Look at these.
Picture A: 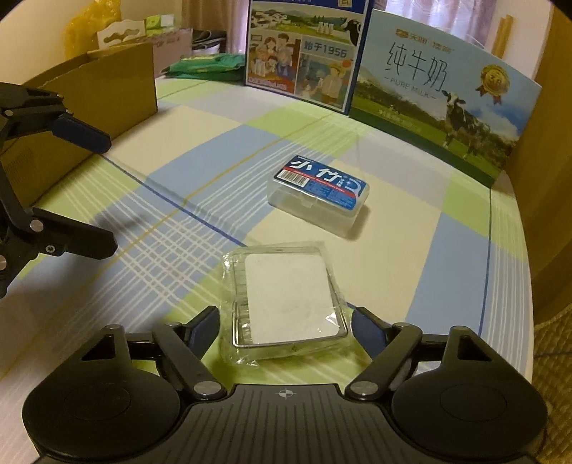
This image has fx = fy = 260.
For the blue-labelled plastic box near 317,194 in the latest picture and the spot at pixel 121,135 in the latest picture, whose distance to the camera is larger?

the spot at pixel 121,135 in the latest picture

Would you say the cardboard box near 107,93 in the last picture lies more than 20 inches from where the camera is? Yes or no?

no

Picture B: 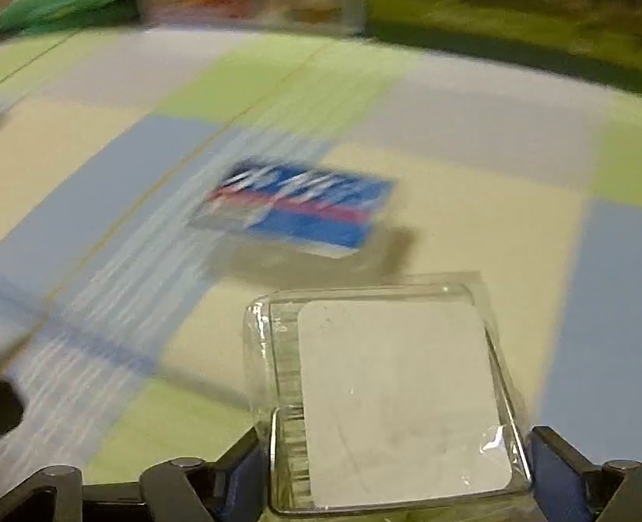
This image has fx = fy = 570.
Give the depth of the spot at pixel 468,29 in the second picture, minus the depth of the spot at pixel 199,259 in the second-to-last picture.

7.8 inches

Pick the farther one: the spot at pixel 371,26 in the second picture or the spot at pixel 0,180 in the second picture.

the spot at pixel 371,26 in the second picture

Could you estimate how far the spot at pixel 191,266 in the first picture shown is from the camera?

7.8 inches

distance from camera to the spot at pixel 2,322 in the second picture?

9.8 inches

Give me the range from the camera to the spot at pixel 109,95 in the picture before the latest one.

10.4 inches

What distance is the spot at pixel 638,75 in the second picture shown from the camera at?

14.1 inches

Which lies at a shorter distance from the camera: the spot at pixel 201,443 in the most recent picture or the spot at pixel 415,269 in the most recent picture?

the spot at pixel 201,443 in the most recent picture

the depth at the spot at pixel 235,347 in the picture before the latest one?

5.5 inches

